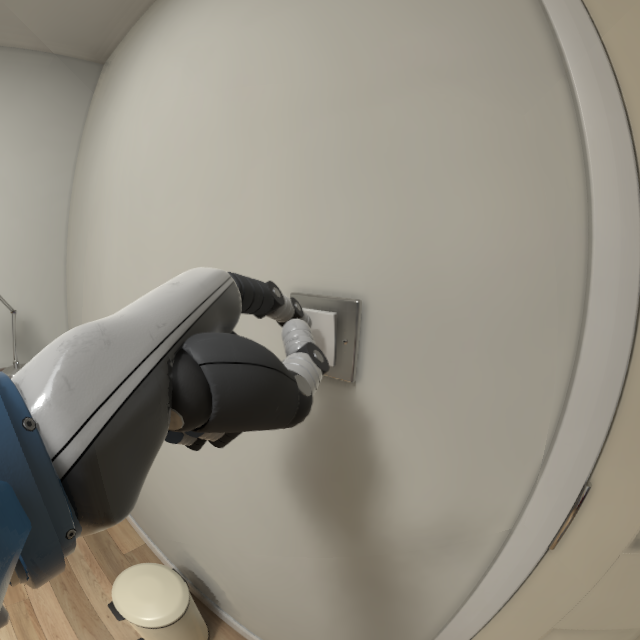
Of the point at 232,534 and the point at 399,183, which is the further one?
the point at 232,534

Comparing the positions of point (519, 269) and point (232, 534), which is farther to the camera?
point (232, 534)

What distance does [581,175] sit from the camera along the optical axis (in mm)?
166

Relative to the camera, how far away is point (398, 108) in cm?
24.7

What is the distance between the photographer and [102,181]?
73.6 cm

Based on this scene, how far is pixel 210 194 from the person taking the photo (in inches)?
16.19

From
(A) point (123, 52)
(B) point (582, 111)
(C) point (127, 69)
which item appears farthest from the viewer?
(A) point (123, 52)

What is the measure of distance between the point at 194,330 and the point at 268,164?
1.014ft

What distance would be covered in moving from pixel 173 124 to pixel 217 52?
0.561ft

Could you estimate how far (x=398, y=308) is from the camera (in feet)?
0.907

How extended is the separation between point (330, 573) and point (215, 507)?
280 millimetres

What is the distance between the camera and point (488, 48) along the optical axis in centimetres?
18.1

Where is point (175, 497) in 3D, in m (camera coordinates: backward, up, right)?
(-0.636, -0.465, -0.379)

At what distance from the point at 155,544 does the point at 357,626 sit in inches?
41.61

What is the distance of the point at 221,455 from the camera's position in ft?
1.538

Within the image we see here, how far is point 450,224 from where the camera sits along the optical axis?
240 millimetres

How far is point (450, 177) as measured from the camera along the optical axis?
233mm

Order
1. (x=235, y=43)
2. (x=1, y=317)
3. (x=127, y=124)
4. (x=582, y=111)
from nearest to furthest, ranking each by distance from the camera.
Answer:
(x=582, y=111) → (x=235, y=43) → (x=127, y=124) → (x=1, y=317)

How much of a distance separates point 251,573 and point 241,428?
66.5cm

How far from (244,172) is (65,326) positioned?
1.474 metres

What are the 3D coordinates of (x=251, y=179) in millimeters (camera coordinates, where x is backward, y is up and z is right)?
(-362, 185, -90)

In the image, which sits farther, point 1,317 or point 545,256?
point 1,317

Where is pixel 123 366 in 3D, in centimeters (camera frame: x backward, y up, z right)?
(-7.4, -1.3, -5.6)
